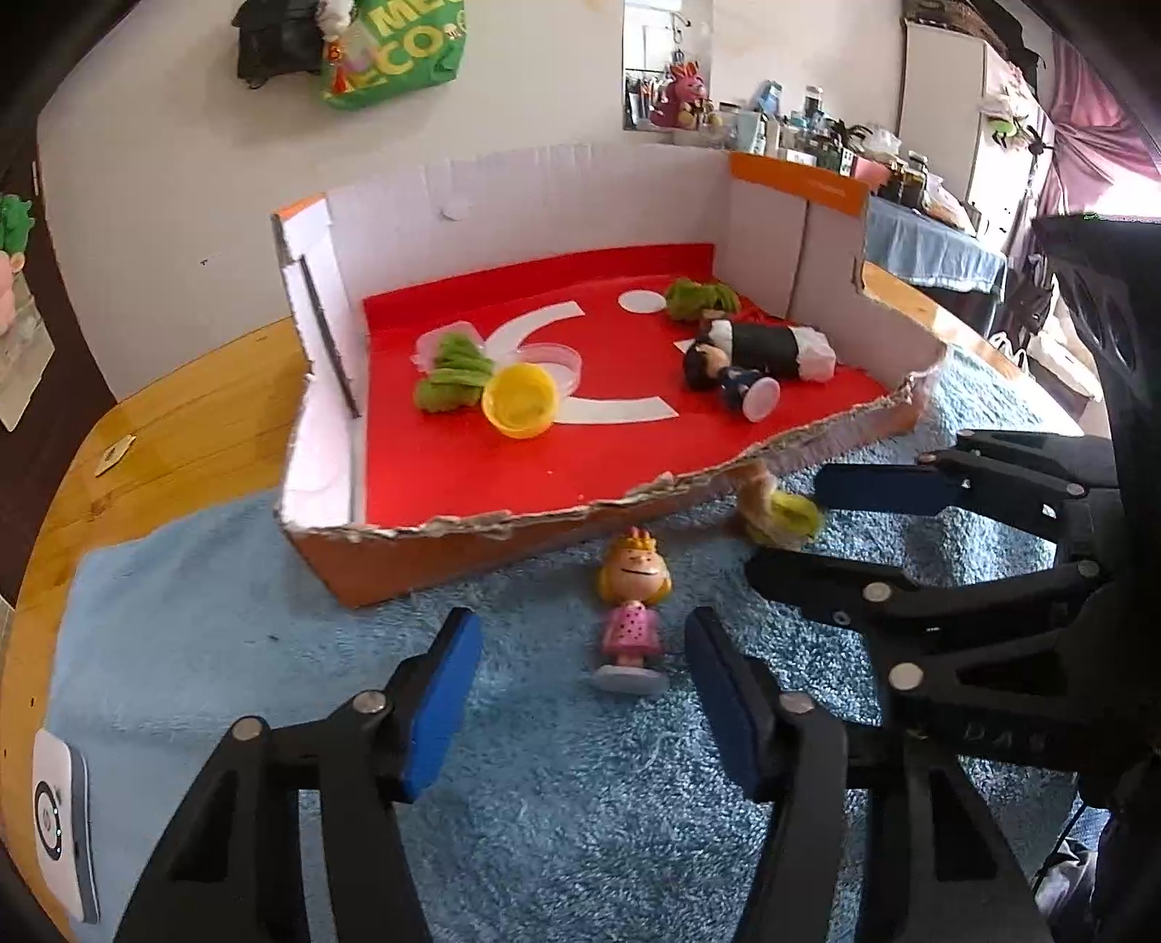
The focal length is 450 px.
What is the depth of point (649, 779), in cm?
10.2
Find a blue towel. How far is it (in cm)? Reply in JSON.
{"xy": [578, 813], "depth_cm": 9.6}
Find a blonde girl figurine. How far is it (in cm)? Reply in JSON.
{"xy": [635, 581], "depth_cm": 12.6}
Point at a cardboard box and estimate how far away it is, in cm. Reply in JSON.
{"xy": [408, 240], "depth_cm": 22.4}
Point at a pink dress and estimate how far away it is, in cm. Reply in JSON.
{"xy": [635, 627], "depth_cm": 11.9}
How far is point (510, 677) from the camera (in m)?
0.121
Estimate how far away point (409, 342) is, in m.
0.246
